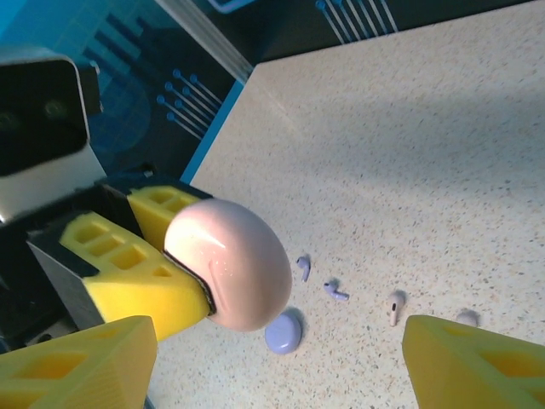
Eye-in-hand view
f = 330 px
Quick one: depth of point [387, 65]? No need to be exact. 53cm.
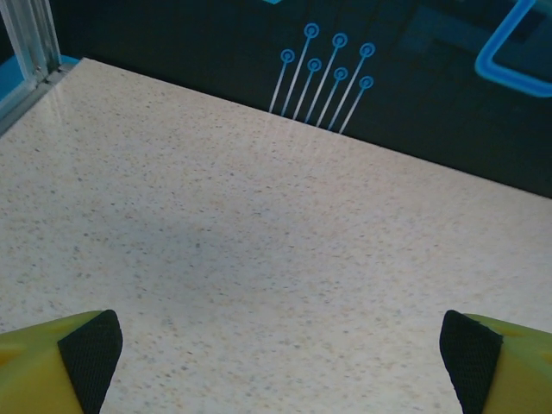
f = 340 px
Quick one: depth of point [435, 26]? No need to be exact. 39cm.
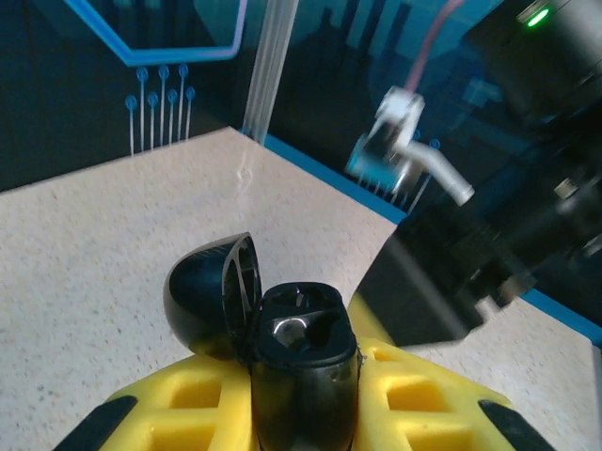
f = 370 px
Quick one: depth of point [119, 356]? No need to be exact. 32cm.
